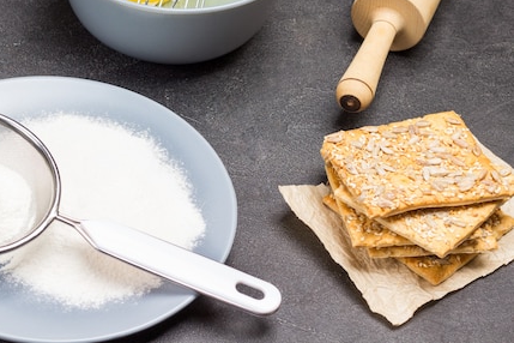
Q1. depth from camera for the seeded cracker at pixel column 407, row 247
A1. 99.4 cm.

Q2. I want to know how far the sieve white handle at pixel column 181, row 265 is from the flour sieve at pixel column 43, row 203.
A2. 9.1 cm.

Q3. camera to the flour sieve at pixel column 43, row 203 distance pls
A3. 98.7 cm.

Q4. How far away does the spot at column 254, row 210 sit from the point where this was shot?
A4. 104.7 cm.

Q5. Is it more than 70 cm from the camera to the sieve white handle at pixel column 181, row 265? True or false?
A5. True.

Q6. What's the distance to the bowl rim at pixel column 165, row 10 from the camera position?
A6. 106.7 cm.

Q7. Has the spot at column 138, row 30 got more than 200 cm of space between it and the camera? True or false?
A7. False.

